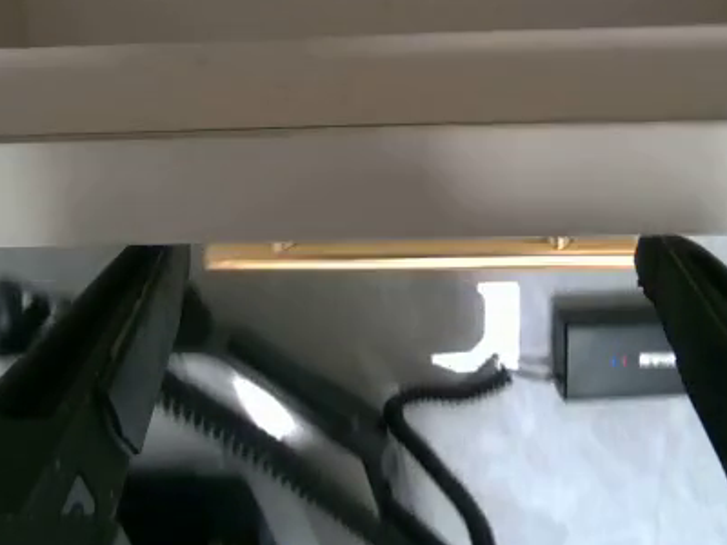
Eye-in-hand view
**Point (615,322) or point (642,518), which one's closer?**
Point (615,322).

**How far off is point (317,331) from whoever took this picture?**
0.647m.

**Can you tell how far point (715,515) is from the camera?**
0.687m.

**how far between point (715,515) and point (615,322)**
0.290m.

**Calculate the distance from point (642,518) to point (600,420).**
0.146m.

**Are the camera and point (251,436) separated by more than 0.74m?**
No.

